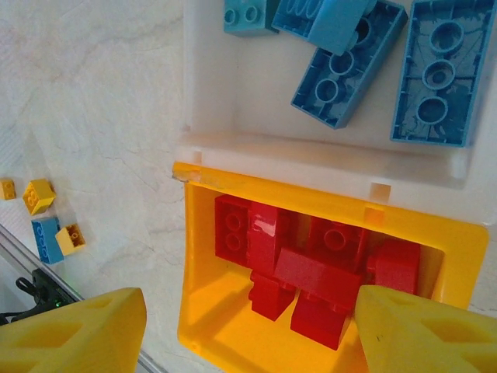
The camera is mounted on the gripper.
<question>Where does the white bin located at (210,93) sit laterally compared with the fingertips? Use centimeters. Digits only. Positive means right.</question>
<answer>-2.6</answer>
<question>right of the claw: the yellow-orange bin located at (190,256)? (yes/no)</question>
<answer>No</answer>
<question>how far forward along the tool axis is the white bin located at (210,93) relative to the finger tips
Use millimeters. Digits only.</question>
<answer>146</answer>
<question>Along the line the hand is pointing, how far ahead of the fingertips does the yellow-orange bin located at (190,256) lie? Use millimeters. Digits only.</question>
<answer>114</answer>
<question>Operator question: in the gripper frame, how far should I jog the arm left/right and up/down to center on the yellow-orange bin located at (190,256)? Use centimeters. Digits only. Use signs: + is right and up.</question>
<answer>[-4.3, -7.5]</answer>
